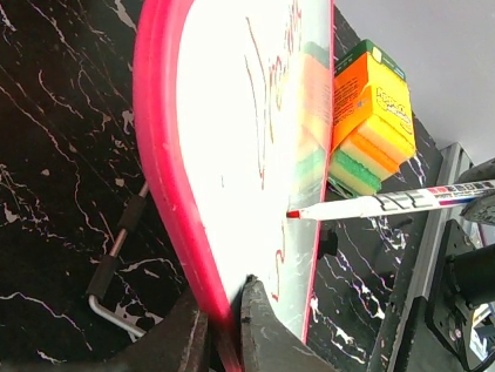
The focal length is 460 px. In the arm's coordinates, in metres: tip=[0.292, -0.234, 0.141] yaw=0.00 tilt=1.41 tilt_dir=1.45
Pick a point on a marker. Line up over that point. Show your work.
Marker: pixel (441, 196)
Going straight down, the gripper lands at: (222, 292)
Offset right in the picture ≈ 0.103 m
Offset up in the picture ≈ 0.064 m
Picture right, in the arm's axes = (cos(yaw), sin(yaw)) = (cos(0.00), sin(0.00)) = (1.000, 0.000)
Picture up, in the arm's axes = (-sin(yaw), cos(yaw)) = (0.000, 1.000)
Move = offset right × picture right + offset up × picture up = 0.103 × (1.000, 0.000) + 0.064 × (0.000, 1.000) = (0.103, 0.064) m
New position = tip + move = (0.292, -0.234) + (0.103, 0.064) = (0.395, -0.170) m
Length of the move = √(0.103² + 0.064²) = 0.121 m
Lined up before moving (within 0.02 m)? 0.121 ≥ 0.02, so no
